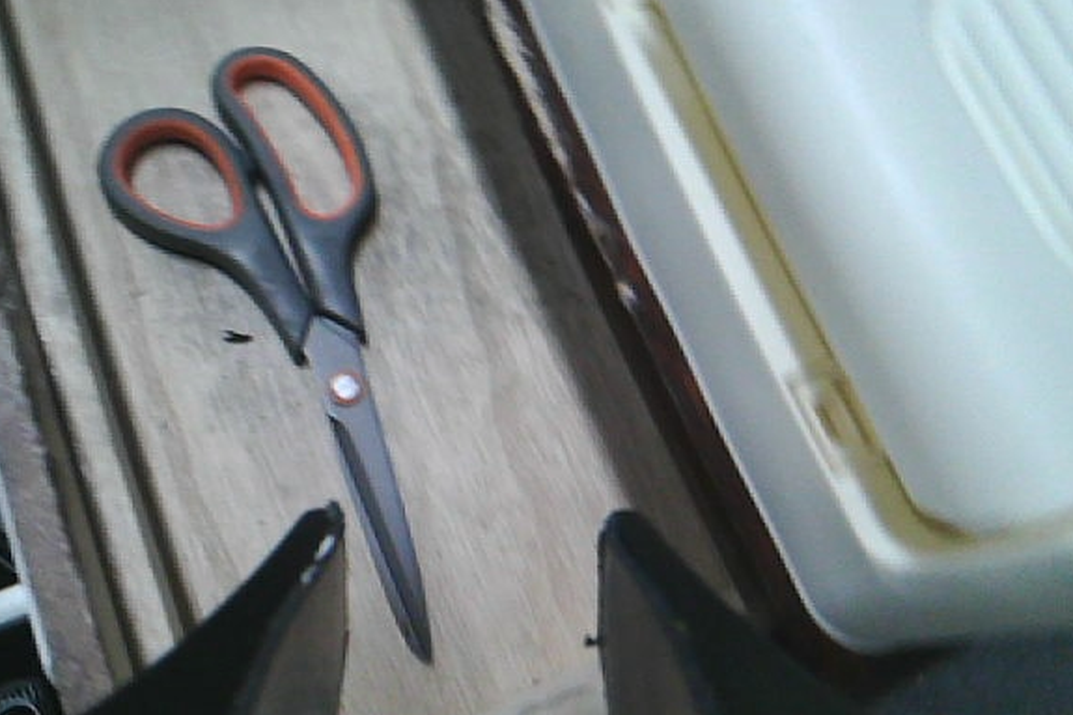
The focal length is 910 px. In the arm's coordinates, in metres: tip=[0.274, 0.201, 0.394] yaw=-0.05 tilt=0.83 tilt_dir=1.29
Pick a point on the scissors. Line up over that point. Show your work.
Scissors: at (310, 301)
Going straight down, the gripper lands at: (365, 676)
Offset right in the picture ≈ -0.022 m
Offset up in the picture ≈ 0.106 m
Picture right, in the arm's axes = (cos(yaw), sin(yaw)) = (cos(-0.05), sin(-0.05)) = (0.999, -0.050)
Picture up, in the arm's axes = (-sin(yaw), cos(yaw)) = (0.050, 0.999)
Move = offset right * picture right + offset up * picture up = -0.022 * (0.999, -0.050) + 0.106 * (0.050, 0.999) = (-0.017, 0.107) m
New position = tip + move = (0.274, 0.201) + (-0.017, 0.107) = (0.257, 0.308) m
Distance to move = sqrt((-0.017)^2 + 0.107^2) = 0.108 m
Lined up to begin with (within 0.02 m)? 0.108 >= 0.02, so no
